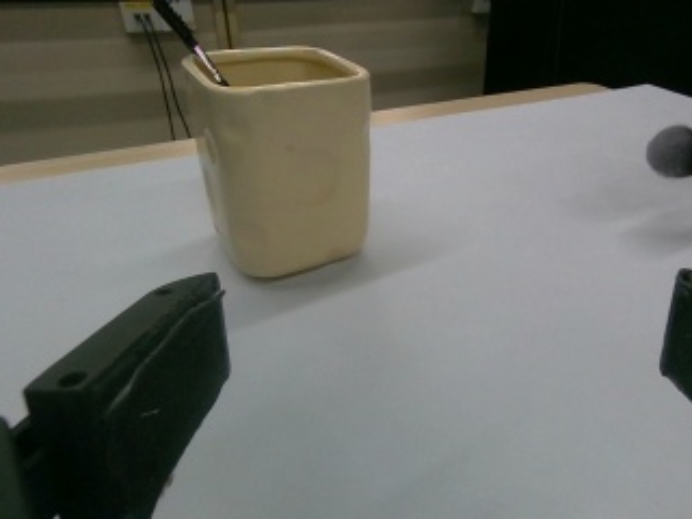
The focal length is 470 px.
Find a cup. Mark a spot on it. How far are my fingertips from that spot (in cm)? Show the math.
Where the fingertips would meet: pixel (438, 290), depth ~ 11.4 cm
Cup: pixel (277, 124), depth ~ 21.7 cm
Forward = object depth - fingertip depth = 21.7 - 11.4 = 10.3 cm
Right of the fingertips ~ -6.6 cm
Down from the fingertips ~ -7.0 cm
Total distance = sqrt(forward**2 + right**2 + down**2) = sqrt(10.3**2 + (-6.6)**2 + (-7.0)**2) = 14.1 cm
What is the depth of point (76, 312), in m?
0.242
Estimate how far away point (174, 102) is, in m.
1.339
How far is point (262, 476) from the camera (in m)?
0.174
